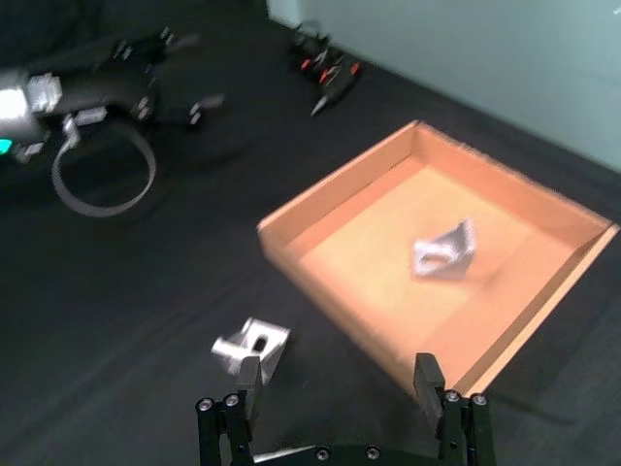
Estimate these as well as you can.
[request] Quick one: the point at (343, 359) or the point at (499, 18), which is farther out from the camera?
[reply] The point at (499, 18).
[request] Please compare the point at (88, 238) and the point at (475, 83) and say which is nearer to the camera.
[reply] The point at (88, 238).
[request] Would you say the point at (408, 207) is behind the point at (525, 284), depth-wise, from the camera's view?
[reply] Yes.
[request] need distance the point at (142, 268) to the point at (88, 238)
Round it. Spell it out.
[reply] Three inches.
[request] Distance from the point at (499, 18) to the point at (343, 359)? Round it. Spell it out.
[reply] Twenty-six inches.
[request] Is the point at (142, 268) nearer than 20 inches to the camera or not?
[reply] Yes.
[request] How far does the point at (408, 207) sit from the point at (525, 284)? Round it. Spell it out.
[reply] Five inches.
